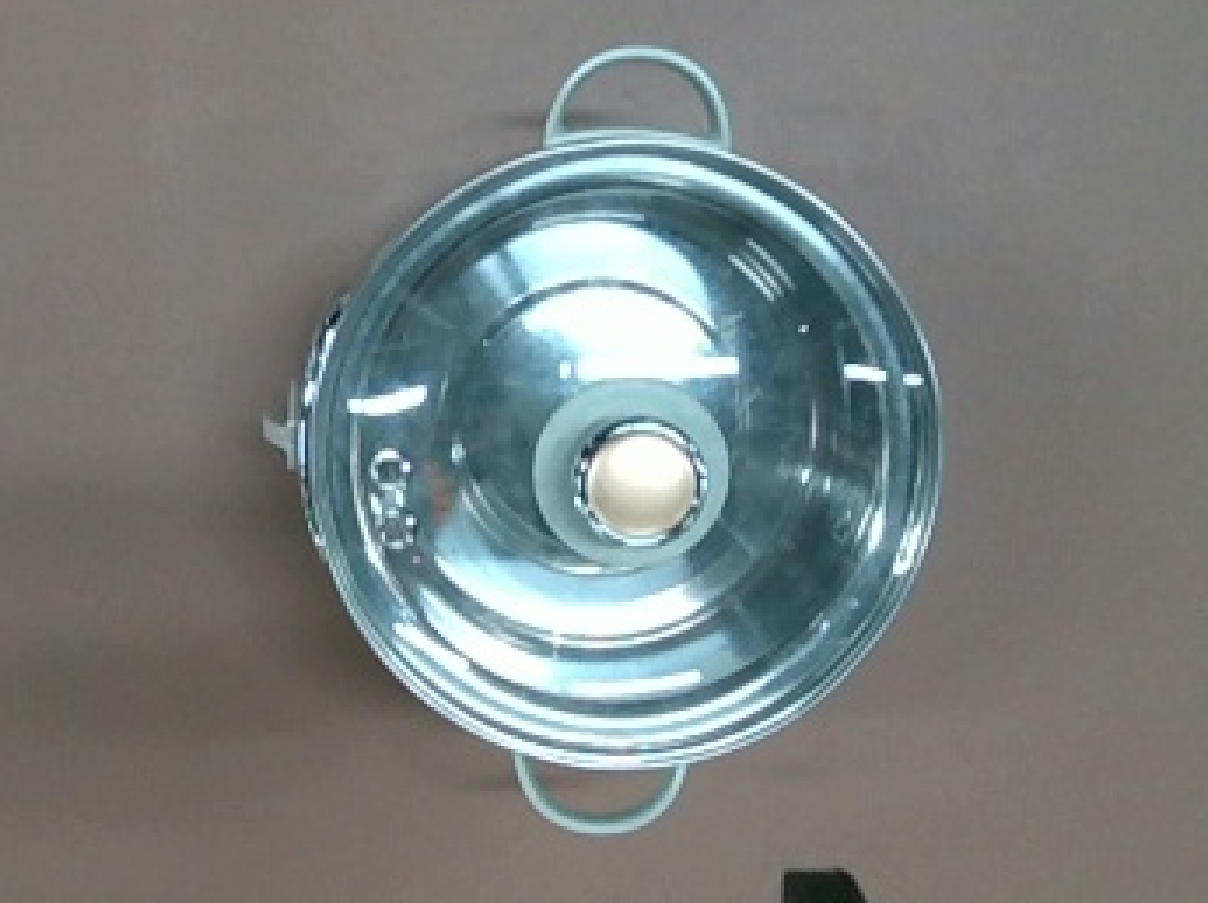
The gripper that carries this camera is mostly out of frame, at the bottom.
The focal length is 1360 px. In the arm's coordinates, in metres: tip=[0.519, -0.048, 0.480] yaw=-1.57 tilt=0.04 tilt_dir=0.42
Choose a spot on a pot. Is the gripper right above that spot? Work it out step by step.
Pot: at (611, 432)
Spot straight below the gripper: (454, 458)
Gap right in the image ≈ 0.058 m
Gap up in the image ≈ 0.023 m
Image right, in the arm's axes = (cos(yaw), sin(yaw)) = (cos(-1.57), sin(-1.57)) = (0.001, -1.000)
Image up, in the arm's axes = (-sin(yaw), cos(yaw)) = (1.000, 0.001)
Move = gap right * image right + gap up * image up = 0.058 * (0.001, -1.000) + 0.023 * (1.000, 0.001) = (0.023, -0.058) m
Target = tip + move = (0.519, -0.048) + (0.023, -0.058) = (0.542, -0.106) m
Length of the move = sqrt(0.023^2 + (-0.058)^2) = 0.062 m
Lined up (within 0.02 m)? 0.062 >= 0.02, so no
